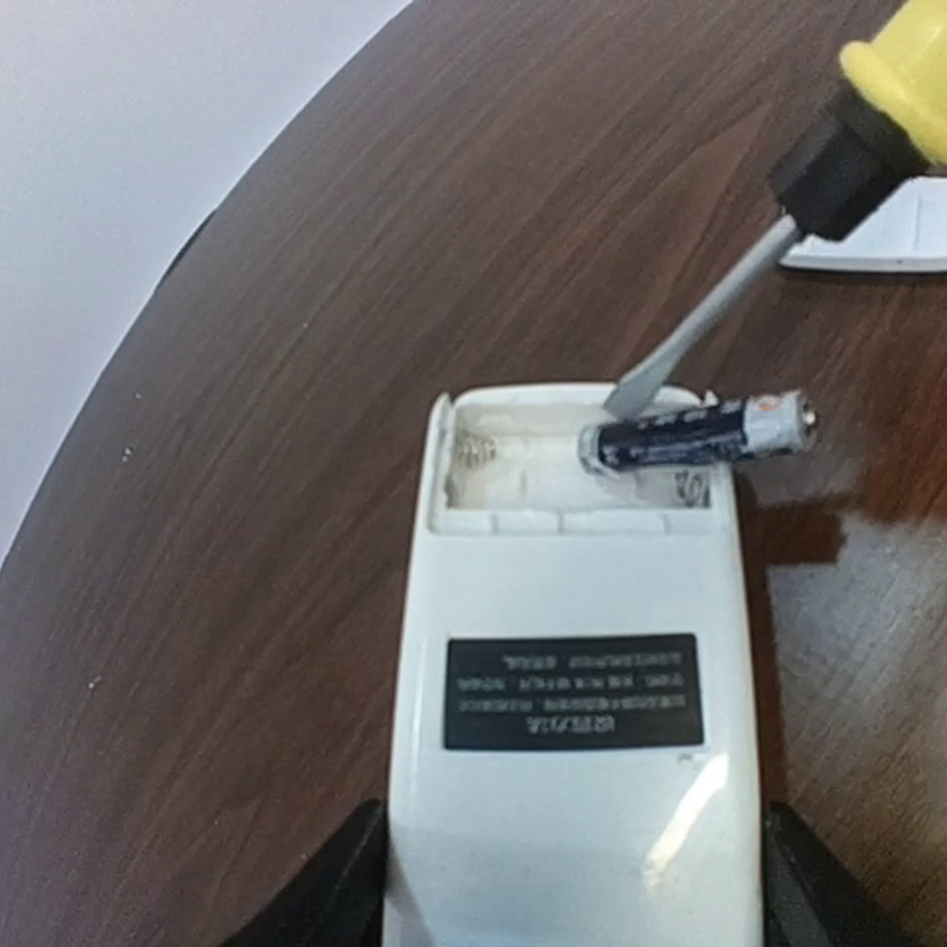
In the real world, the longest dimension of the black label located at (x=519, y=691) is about 1.4 inches.
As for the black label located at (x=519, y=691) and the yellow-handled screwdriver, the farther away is the black label.
